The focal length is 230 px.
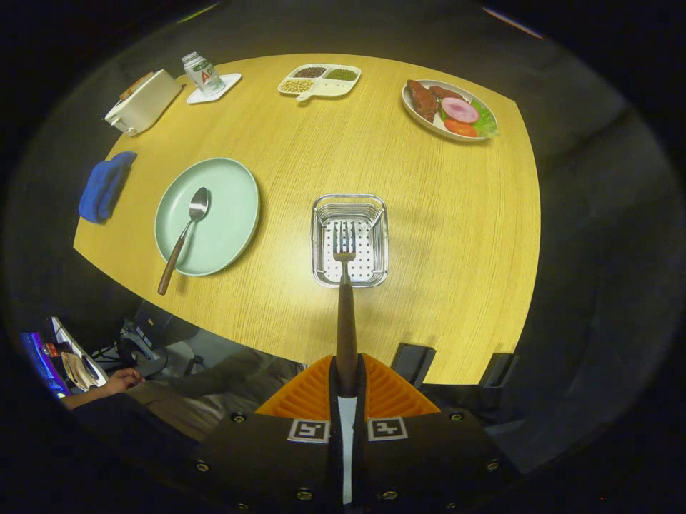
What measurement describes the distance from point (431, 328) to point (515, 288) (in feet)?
0.543

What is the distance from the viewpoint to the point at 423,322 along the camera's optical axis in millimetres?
307

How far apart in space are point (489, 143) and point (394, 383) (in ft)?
1.603

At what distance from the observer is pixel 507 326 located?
0.972 ft

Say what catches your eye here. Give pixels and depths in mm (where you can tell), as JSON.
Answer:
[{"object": "wire cutlery holder", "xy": [364, 262]}, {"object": "fork", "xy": [344, 286]}, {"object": "spoon", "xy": [174, 258], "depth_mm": 298}, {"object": "plate", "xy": [229, 215], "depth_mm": 336}]

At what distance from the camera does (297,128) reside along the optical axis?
1.175 feet

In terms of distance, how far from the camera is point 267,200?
34.1 cm

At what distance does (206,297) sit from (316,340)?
0.193 m

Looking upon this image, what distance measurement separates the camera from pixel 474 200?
0.327 meters

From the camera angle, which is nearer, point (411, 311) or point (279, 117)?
point (411, 311)

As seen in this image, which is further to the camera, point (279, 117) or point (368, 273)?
point (279, 117)

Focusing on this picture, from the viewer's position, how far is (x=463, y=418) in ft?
0.193

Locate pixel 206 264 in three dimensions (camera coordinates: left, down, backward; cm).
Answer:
(21.7, 1.1, -32.7)

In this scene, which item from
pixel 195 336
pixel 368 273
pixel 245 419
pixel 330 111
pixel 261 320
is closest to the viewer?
pixel 245 419

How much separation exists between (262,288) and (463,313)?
0.982 feet

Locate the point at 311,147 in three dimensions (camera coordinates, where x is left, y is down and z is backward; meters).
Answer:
(0.052, -0.211, -0.351)

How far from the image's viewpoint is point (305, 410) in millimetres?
77

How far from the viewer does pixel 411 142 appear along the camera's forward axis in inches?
13.66
